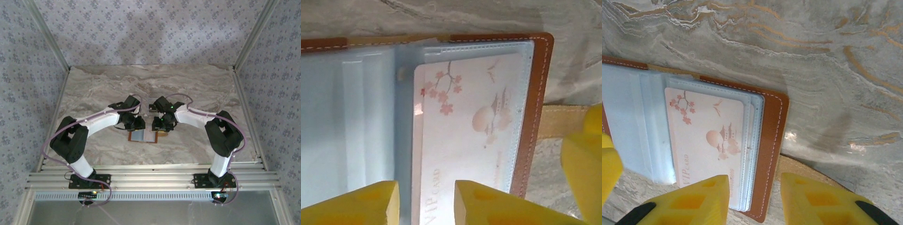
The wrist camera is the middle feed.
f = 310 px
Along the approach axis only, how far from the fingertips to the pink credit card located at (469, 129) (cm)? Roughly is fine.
About 5 cm
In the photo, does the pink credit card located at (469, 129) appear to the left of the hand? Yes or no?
No
